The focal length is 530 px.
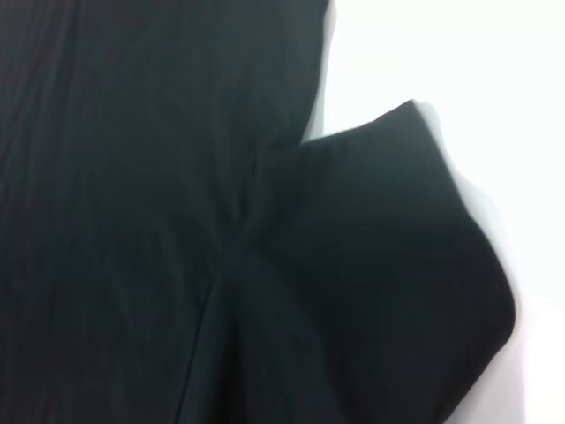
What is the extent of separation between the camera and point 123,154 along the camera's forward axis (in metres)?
0.339

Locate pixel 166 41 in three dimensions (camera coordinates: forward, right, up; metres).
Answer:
(0.358, -0.080, 0.114)

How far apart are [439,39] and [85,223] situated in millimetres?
230

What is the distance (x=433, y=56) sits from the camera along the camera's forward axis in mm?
259

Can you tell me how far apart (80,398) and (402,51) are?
9.70 inches

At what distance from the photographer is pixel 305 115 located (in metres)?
0.285

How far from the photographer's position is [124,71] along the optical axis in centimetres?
36.8

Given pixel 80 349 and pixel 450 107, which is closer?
pixel 450 107

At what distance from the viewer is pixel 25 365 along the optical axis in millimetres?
316

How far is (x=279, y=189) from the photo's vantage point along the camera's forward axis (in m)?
0.274

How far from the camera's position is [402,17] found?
275 millimetres

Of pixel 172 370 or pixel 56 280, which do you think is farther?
pixel 56 280

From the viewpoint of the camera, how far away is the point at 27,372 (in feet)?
1.025

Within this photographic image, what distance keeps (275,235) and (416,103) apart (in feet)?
0.305

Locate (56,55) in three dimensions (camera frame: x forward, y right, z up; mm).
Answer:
(413, -177, 121)

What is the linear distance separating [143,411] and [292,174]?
141 millimetres

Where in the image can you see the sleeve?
(389, 248)

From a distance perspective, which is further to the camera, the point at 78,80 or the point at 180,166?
the point at 78,80
